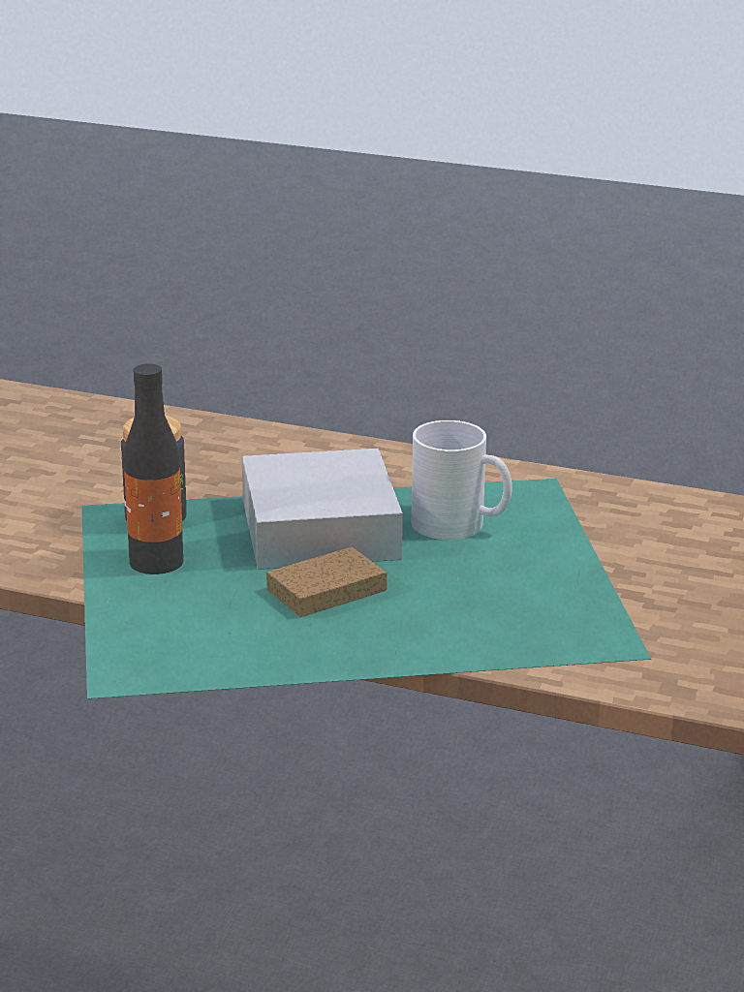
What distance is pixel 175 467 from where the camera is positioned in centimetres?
209.7

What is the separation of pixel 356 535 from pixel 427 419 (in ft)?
8.77

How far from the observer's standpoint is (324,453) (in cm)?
227.9

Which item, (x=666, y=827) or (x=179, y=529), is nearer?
(x=179, y=529)

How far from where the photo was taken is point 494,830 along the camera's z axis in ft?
10.81

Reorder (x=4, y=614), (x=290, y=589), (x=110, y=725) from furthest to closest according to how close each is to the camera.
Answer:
(x=4, y=614) → (x=110, y=725) → (x=290, y=589)

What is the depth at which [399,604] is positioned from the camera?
81.99 inches

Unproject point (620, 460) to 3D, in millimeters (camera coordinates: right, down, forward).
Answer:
(588, -84, 4607)

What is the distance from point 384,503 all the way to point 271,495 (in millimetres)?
127

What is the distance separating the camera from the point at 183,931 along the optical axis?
10.018 ft

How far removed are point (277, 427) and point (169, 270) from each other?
3347mm

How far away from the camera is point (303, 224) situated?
20.151 feet

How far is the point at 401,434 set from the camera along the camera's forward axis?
472.9cm

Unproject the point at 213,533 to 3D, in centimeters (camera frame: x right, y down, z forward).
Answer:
(-18.1, 4.3, 222.5)

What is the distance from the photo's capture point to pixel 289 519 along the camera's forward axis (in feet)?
6.98

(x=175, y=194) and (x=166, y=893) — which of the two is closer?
(x=166, y=893)

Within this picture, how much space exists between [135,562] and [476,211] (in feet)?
14.07
